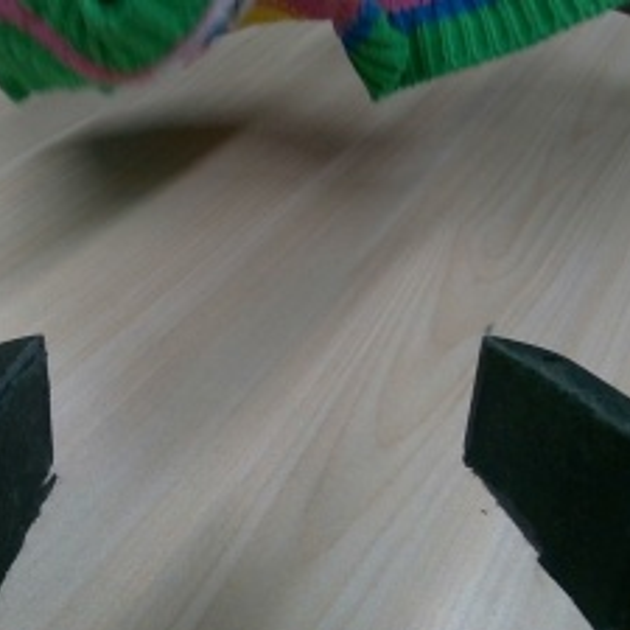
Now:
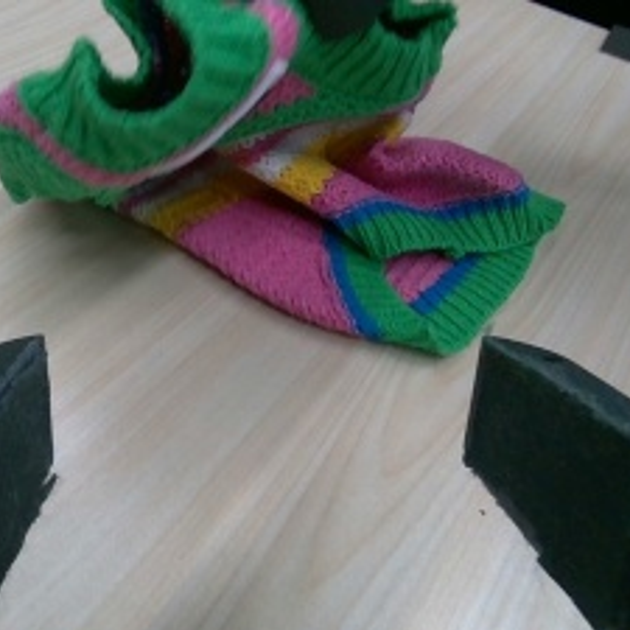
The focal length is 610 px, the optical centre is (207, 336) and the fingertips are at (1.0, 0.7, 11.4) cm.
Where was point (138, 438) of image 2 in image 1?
[123, 411]
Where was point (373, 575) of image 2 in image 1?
[368, 549]
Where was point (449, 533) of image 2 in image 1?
[446, 505]
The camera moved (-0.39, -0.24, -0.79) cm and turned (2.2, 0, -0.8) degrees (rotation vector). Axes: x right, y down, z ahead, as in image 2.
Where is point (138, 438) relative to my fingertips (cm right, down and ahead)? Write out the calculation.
Same point in image 1: (123, 411)
Lens distortion: small
Without the rotation = (123, 411) rotated by (-2.2, 0, 0.8) degrees = (121, 434)
Disparity in x = 121 - 138 = -17 px
Pixels from centre = 121 - 207 = -86 px
Depth = (focal length × move right - pixels from centre × move ahead) / disparity = (610 × (-0.39) - (-86) × (-0.79)) / (-17) = (-237.9 - 67.94) / (-17) = -305.84 / (-17) = 18.0 cm
Right of the camera = (x - centre x) × depth / focal length = (138 - 207) × 18.0 / 610 = -2.0 cm
Down from the camera = (y - centre y) × depth / focal length = (438 - 336) × 18.0 / 610 = 3.0 cm
From the fingertips = (right, down, depth) - fingertips = (-2.0, 3.0, 18.0) - (1.0, 0.7, 11.4) = (-3.0, 2.3, 6.6) cm
Would closing now pinch that exact spot? no
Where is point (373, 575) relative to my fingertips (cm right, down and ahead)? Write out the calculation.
Same point in image 1: (368, 549)
Lens distortion: small
Without the rotation = (368, 549) rotated by (-2.2, 0, 0.8) degrees = (367, 578)
Disparity in x = 367 - 373 = -6 px, too small to triangulate
Depth by eye ≈ 15.7 cm
Right of the camera = (x - centre x) × depth / focal length = (373 - 207) × 15.7 / 610 = 4.3 cm
Down from the camera = (y - centre y) × depth / focal length = (575 - 336) × 15.7 / 610 = 6.2 cm
From the fingertips = (right, down, depth) - fingertips = (4.3, 6.2, 15.7) - (1.0, 0.7, 11.4) = (3.3, 5.5, 4.3) cm
Would closing now pinch that exact spot? no
